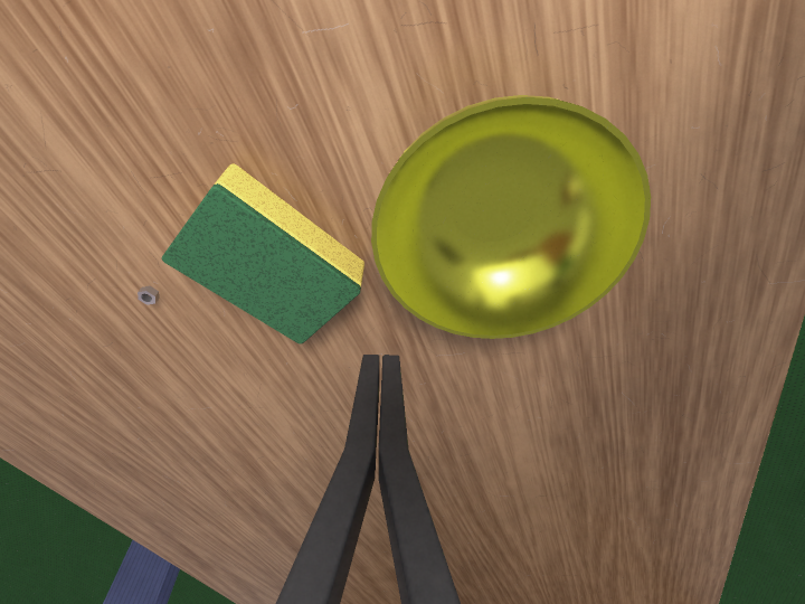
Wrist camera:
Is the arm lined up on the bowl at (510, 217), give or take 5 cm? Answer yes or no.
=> no
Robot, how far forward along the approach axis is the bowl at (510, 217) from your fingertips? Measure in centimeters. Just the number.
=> 18.9
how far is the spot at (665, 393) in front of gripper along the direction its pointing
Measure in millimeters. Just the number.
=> 195
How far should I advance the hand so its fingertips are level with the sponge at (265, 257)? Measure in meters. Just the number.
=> 0.162
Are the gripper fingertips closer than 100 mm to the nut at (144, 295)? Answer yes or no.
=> no
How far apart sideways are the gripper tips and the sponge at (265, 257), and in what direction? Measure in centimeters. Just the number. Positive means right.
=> -8.1
